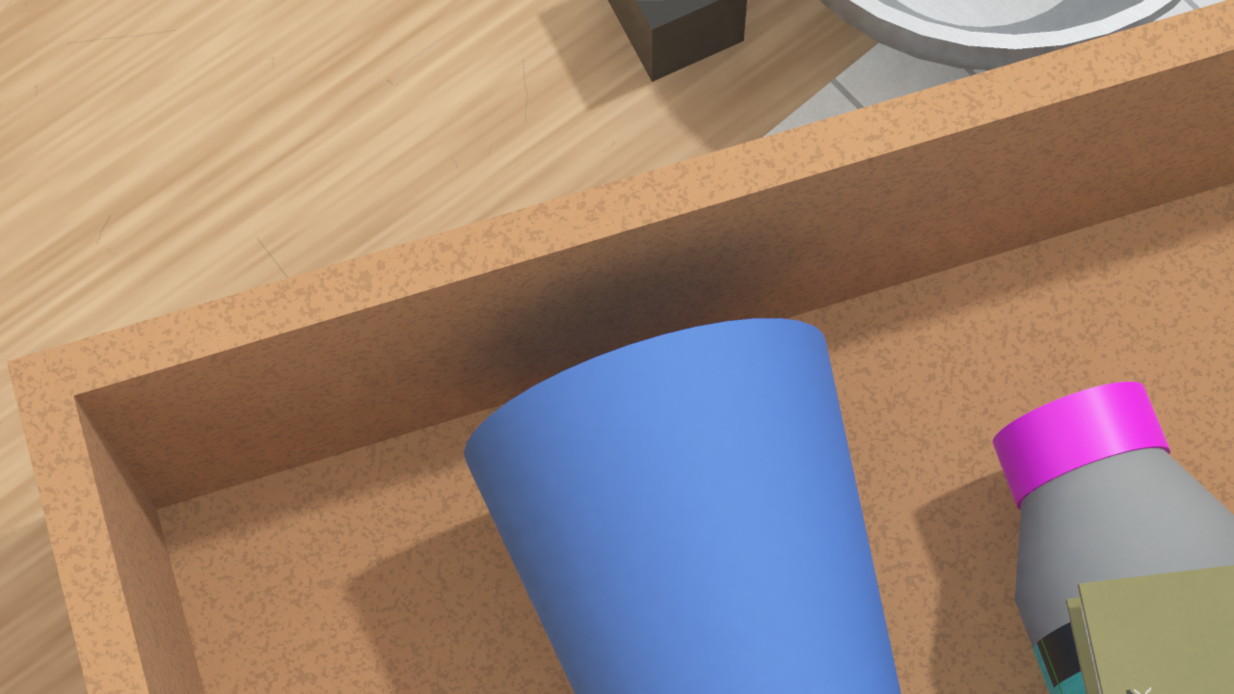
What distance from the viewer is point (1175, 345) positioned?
478 millimetres

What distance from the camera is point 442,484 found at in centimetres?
47.1

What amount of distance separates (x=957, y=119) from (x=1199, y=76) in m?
0.047

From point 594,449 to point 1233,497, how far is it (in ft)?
0.456

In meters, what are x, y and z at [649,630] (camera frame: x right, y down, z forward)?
(0.005, 0.047, 0.400)

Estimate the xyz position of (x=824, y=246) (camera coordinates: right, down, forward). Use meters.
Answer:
(0.039, -0.019, 0.448)

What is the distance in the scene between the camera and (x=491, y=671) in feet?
1.504

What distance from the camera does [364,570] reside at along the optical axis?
0.465 m

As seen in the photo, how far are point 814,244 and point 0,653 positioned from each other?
0.176 metres

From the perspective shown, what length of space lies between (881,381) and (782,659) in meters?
0.095

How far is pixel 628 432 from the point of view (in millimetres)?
404

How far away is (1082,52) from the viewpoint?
0.420m

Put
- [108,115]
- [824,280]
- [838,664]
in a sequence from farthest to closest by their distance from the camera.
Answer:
[108,115] → [824,280] → [838,664]

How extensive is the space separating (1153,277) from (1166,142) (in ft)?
0.126

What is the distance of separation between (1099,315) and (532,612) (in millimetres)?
128

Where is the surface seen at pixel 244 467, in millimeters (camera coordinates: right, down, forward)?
(-72, 23, 462)

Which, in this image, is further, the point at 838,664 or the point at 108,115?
the point at 108,115

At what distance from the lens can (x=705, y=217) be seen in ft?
1.364

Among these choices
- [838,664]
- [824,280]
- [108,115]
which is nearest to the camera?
[838,664]

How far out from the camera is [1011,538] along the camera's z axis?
46.6 cm

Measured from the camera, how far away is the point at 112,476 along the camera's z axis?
41.9cm

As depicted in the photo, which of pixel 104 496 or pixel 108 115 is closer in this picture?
pixel 104 496

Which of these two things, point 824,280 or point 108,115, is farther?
point 108,115
